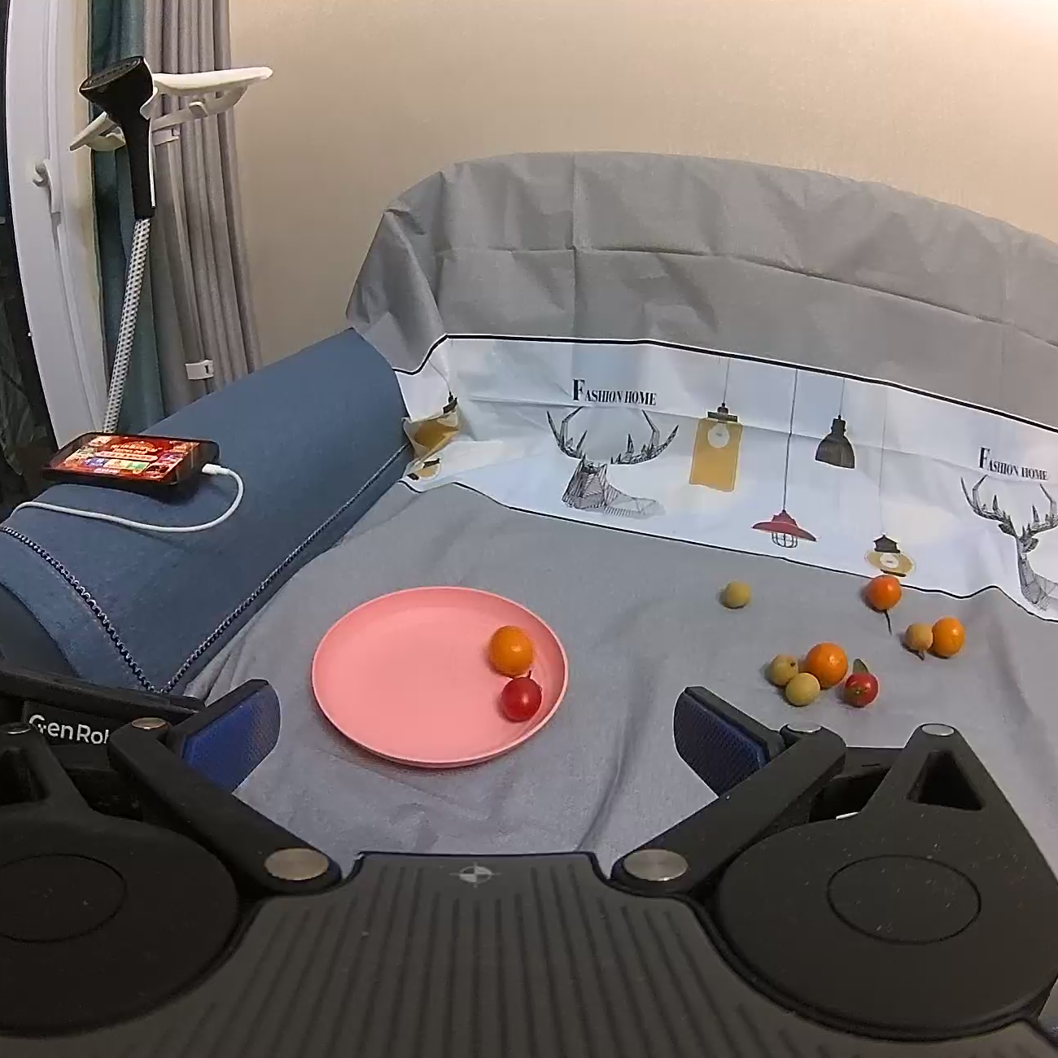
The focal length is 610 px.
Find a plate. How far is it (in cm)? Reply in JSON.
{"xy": [403, 676], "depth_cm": 48.8}
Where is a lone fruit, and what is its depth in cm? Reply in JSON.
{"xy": [736, 595], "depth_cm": 55.8}
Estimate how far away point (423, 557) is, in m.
0.633
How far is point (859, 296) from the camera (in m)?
0.650
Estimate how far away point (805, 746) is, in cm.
7.9
